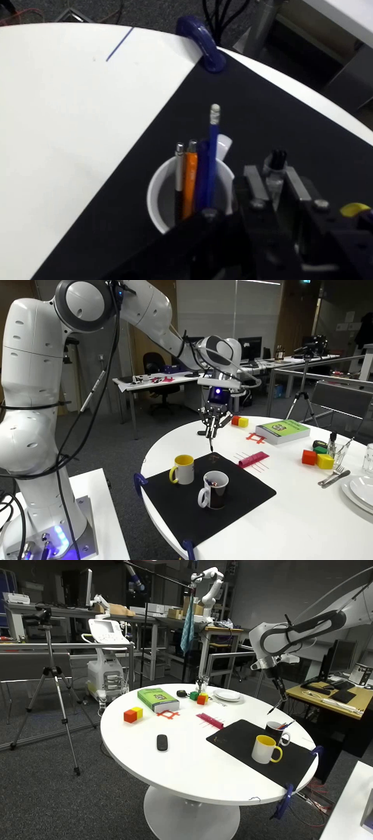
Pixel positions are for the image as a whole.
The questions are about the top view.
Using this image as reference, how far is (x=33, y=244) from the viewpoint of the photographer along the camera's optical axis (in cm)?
39.9

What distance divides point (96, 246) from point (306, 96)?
13.16 inches

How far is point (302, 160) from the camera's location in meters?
0.428

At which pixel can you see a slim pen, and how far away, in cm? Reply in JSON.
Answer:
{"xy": [275, 180], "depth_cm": 15.6}

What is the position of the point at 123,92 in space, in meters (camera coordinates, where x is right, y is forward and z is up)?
(-0.083, 0.454, 0.064)

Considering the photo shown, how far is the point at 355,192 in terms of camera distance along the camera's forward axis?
41.7 cm

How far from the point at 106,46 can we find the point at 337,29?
1.725 ft

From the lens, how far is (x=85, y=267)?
391mm

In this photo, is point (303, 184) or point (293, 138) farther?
point (293, 138)

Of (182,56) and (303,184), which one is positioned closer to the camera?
(303,184)

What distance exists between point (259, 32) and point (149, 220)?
0.423m

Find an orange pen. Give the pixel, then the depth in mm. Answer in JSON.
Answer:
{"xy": [190, 175], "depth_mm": 325}

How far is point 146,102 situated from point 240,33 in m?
0.925

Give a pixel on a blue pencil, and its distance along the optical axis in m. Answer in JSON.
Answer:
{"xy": [213, 143], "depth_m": 0.306}

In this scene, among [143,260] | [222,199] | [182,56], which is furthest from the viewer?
[182,56]

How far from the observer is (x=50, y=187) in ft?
1.370

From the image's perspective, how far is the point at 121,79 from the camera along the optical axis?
459mm

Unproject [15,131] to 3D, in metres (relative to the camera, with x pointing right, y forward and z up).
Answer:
(-0.216, 0.438, 0.010)

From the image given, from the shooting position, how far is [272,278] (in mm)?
78

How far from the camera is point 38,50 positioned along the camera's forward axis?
0.470 m
